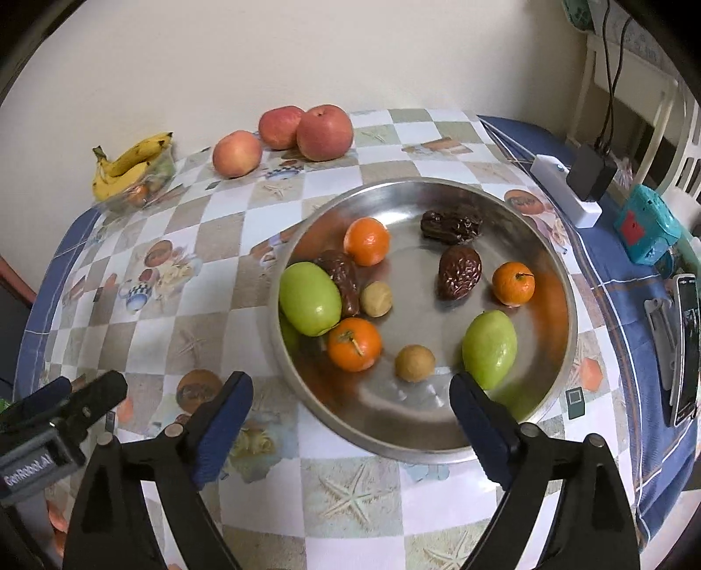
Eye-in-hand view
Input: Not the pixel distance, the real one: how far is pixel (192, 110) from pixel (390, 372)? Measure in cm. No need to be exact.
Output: 54
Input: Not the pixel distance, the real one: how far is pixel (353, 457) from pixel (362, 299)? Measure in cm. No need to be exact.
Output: 11
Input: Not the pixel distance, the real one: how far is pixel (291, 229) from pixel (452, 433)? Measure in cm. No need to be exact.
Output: 22
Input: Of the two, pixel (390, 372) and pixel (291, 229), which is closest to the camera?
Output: pixel (390, 372)
